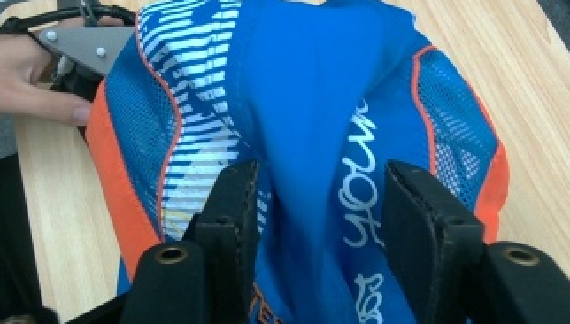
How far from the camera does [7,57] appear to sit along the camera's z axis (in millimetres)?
280

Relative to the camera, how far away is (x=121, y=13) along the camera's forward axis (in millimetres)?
276

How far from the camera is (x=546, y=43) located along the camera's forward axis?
17.42 inches

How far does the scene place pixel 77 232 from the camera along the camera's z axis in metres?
0.34

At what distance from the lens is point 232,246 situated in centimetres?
7.3

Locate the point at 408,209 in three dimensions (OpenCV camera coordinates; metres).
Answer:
(0.027, 0.010, 0.084)

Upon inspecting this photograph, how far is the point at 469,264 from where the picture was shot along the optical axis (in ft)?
0.23

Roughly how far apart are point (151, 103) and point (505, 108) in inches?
15.45

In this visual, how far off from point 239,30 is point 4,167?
432 millimetres

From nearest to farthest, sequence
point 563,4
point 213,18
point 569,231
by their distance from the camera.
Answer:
1. point 213,18
2. point 569,231
3. point 563,4

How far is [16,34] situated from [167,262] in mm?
308

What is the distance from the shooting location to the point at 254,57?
118mm

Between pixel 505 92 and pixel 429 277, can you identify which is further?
pixel 505 92

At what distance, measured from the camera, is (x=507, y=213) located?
0.37m

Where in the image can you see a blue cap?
(312,87)

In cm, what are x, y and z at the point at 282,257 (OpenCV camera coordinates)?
(-0.1, 2.8, 11.4)

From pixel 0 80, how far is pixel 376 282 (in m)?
0.30
